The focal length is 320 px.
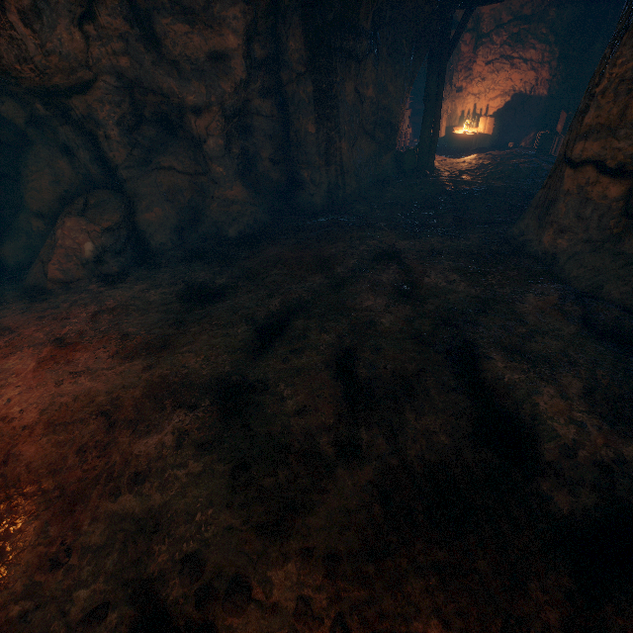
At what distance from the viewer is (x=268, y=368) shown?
4070 millimetres

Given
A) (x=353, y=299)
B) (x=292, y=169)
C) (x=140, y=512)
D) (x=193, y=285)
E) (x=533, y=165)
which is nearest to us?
(x=140, y=512)

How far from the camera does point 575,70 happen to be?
10.7 meters

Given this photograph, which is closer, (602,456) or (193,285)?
(602,456)

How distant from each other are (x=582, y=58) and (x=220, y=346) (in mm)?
14897

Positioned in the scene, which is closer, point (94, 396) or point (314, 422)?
point (314, 422)

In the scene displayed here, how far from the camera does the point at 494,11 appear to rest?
10836mm

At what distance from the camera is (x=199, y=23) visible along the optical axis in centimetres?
599

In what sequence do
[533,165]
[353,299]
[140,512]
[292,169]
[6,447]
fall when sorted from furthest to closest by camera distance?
1. [533,165]
2. [292,169]
3. [353,299]
4. [6,447]
5. [140,512]

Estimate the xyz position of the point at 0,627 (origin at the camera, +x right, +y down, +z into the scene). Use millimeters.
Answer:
(-2328, 2292, 2332)

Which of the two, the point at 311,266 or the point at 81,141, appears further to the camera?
the point at 81,141

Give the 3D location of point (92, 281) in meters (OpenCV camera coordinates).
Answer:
(-4.52, -0.71, 6.39)

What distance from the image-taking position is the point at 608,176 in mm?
4379

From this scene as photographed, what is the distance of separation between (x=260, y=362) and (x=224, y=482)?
161cm

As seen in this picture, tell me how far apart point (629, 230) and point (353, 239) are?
14.3 feet

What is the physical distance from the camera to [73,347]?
4781 mm

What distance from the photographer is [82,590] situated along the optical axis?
2.45 metres

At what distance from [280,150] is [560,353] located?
7.93 m

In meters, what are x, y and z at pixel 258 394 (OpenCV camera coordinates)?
(-0.67, 0.90, 3.68)

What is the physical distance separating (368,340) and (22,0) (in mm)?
6930

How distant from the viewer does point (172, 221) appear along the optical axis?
7531mm

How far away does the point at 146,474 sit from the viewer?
3100mm

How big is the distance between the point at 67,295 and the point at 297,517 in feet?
20.4
